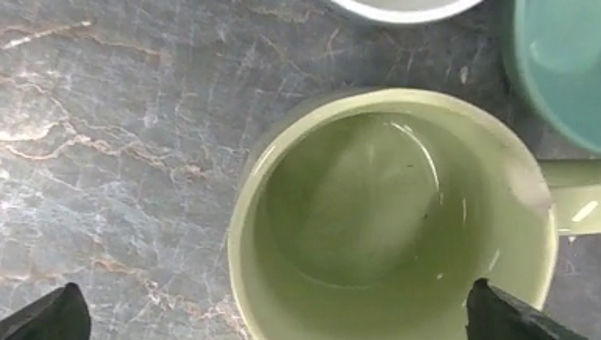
- point (263, 128) distance from viewpoint: 26.0 centimetres.
- point (152, 133)–point (263, 128) distance: 4.2 centimetres.
- 3D distance between point (292, 102) and point (175, 56): 4.7 centimetres.
- point (292, 102) observed depth: 25.9 centimetres.
- point (325, 184) depth value: 25.7 centimetres.
